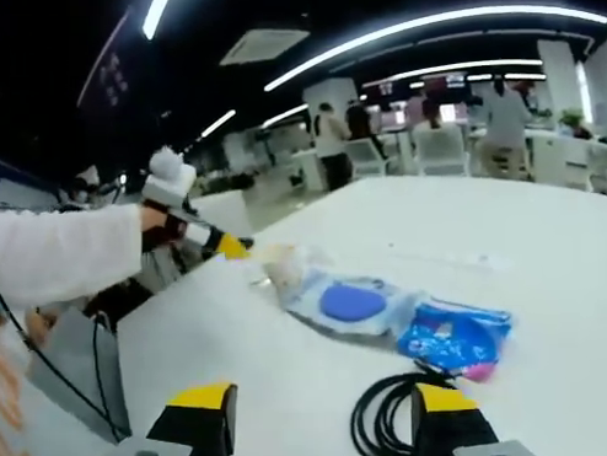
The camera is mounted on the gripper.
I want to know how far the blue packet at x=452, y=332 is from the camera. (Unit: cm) I'd say 25.8 cm.
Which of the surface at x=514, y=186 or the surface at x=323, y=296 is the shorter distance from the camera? The surface at x=323, y=296, I think.
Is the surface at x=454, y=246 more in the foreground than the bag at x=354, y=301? no
